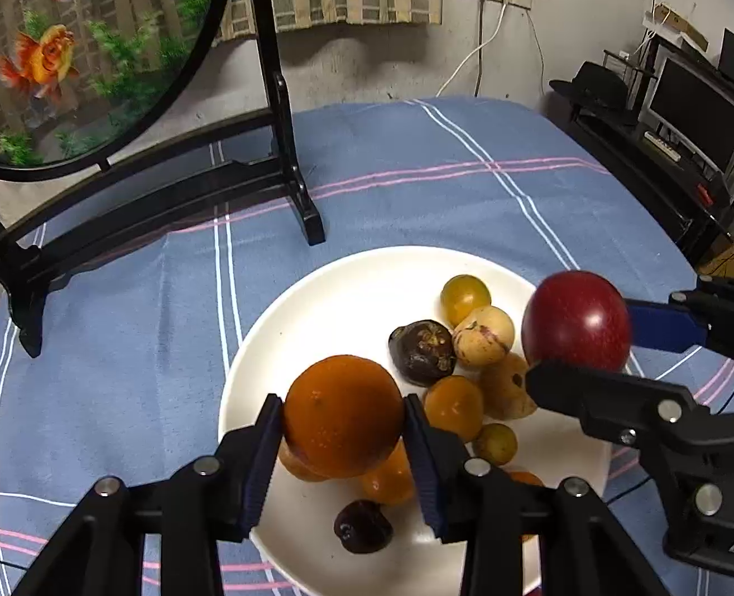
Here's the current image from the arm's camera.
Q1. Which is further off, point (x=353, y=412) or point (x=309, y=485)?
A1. point (x=309, y=485)

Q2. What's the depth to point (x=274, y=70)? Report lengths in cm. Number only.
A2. 23.4

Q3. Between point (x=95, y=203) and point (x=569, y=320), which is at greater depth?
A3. point (x=95, y=203)

